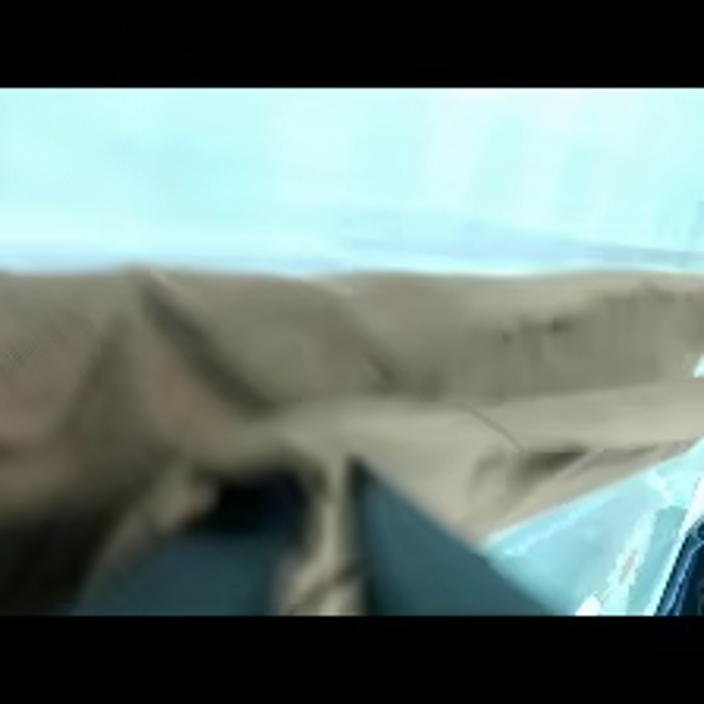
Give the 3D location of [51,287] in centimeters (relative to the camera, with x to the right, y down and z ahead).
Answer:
(-7.0, -1.9, 19.1)

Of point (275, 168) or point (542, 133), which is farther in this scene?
point (542, 133)

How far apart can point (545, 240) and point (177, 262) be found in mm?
224

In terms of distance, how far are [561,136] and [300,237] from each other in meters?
0.173

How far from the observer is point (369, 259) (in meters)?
0.282

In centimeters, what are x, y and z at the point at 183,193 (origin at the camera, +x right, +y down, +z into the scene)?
(-4.1, -4.8, 21.4)

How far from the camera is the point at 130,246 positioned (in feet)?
0.676

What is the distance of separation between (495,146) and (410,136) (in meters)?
0.059

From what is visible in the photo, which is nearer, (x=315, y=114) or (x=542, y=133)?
(x=315, y=114)

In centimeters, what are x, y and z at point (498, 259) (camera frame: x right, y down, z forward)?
(7.9, -4.9, 35.2)

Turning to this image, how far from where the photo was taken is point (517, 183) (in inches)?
13.50

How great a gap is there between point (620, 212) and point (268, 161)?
275 millimetres

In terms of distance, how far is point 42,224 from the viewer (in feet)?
0.609

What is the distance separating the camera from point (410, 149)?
0.921 feet

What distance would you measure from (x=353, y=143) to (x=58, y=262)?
0.113 m

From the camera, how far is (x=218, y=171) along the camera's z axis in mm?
220

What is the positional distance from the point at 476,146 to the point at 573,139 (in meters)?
0.084

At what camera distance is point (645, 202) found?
1.494 ft

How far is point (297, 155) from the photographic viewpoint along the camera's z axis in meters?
0.240

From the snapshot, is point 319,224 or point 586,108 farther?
point 586,108

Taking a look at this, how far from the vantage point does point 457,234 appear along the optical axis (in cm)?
32.1
